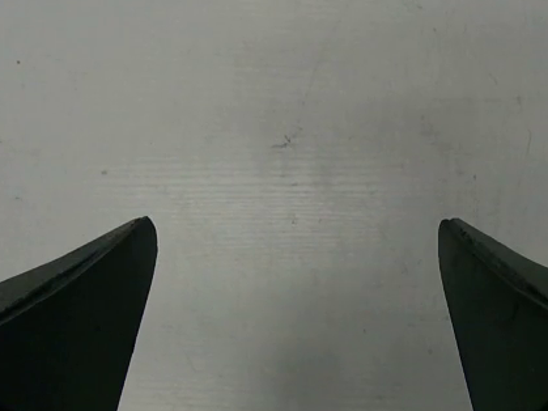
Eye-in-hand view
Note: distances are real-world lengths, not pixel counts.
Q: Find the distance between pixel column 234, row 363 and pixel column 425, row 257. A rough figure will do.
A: 12 cm
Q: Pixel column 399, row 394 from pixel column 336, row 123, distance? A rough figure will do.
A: 15 cm
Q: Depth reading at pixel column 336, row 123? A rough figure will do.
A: 30 cm
